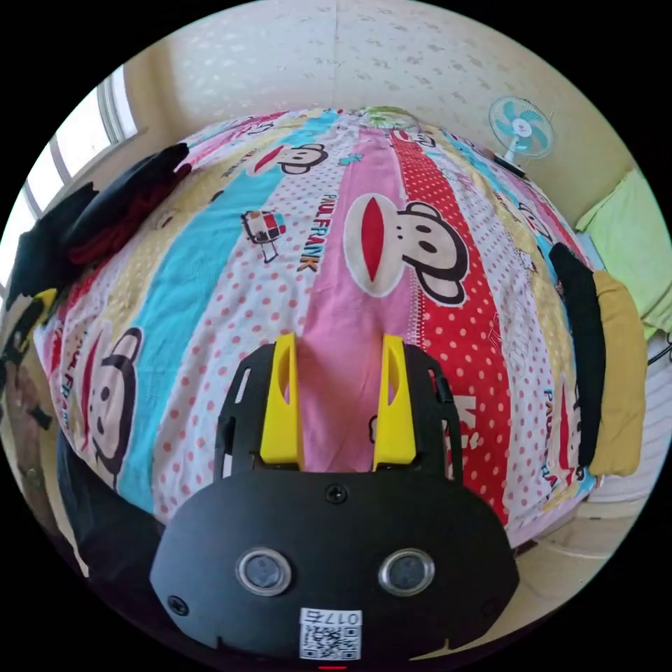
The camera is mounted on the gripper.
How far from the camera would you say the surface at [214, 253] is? Maybe 18.4 centimetres.
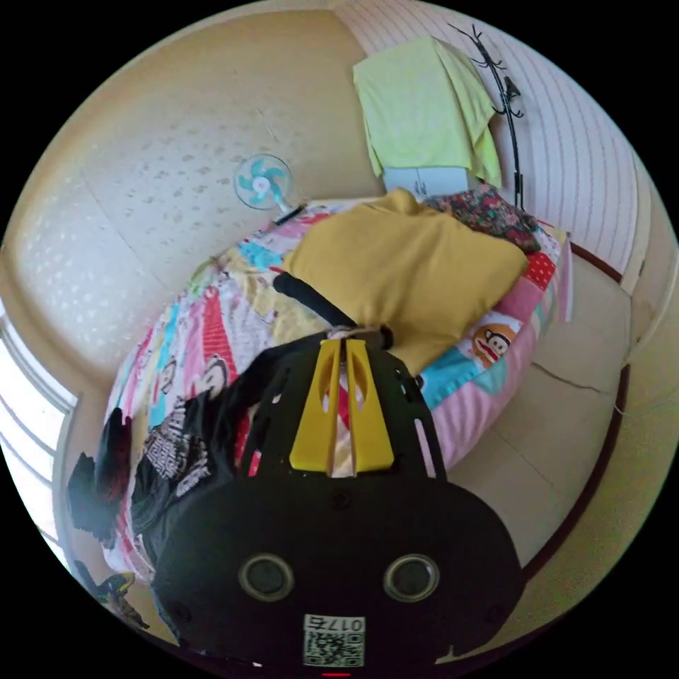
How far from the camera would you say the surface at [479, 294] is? Maybe 18.2 centimetres.
